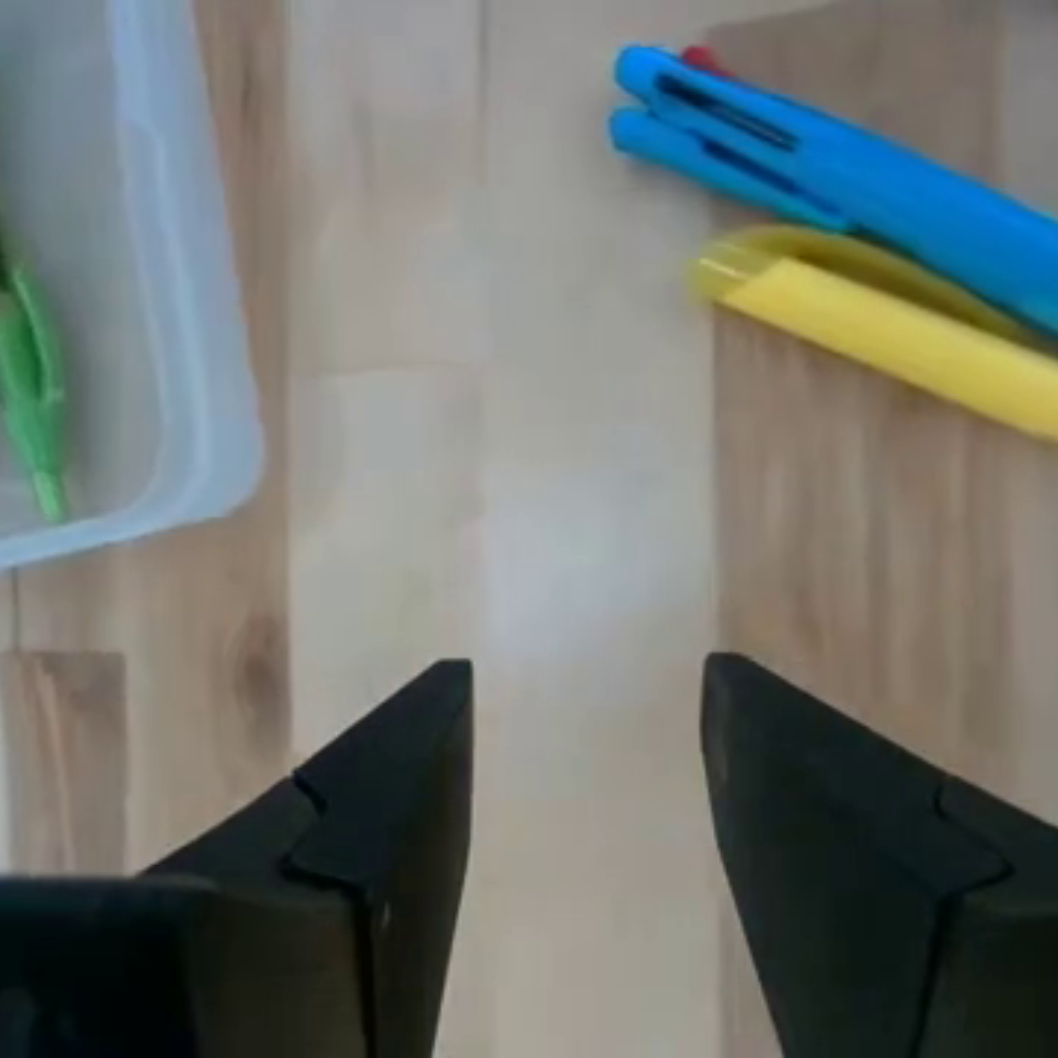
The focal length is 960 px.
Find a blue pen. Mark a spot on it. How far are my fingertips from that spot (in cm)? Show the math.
Where the fingertips would meet: pixel (595, 705), depth ~ 11.0 cm
Blue pen: pixel (739, 136), depth ~ 15.6 cm
Forward = object depth - fingertip depth = 15.6 - 11.0 = 4.6 cm
Right of the fingertips ~ 2.8 cm
Down from the fingertips ~ -8.5 cm
Total distance = sqrt(forward**2 + right**2 + down**2) = sqrt(4.6**2 + 2.8**2 + (-8.5)**2) = 10.1 cm
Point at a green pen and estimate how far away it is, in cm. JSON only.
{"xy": [19, 336], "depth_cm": 20.9}
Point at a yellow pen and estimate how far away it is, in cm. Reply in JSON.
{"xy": [927, 336], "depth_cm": 14.8}
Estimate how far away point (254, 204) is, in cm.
20.2
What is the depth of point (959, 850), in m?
0.063
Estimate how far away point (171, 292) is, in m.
0.166
